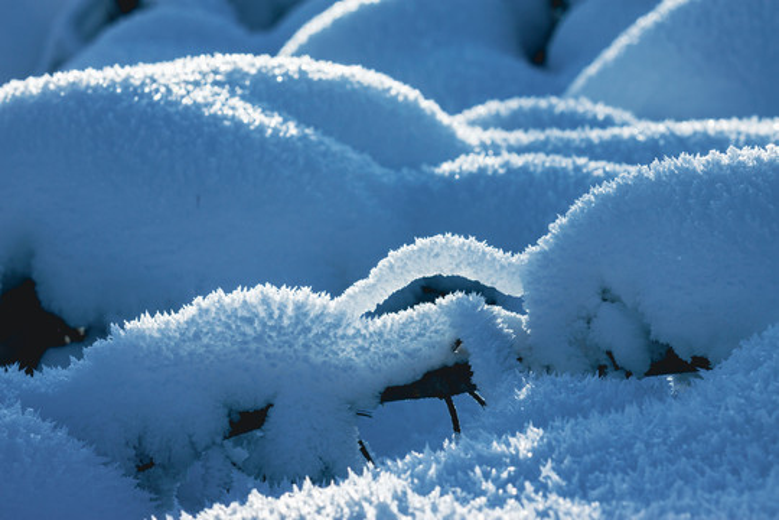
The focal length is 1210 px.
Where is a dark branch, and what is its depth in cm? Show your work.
Location: (434, 384)
Endpoints: (380, 397), (472, 376)
Span in pixels = sqrt((472 - 380)^2 + (397 - 376)^2) = 94 px
True span: about 9.5 cm
Distance from the camera = focal length * true span / span in pixels = 1210 * 9.5 / 94 = 122.3 cm
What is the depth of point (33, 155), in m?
1.524
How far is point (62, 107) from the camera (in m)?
1.571
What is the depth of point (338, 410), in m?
1.185
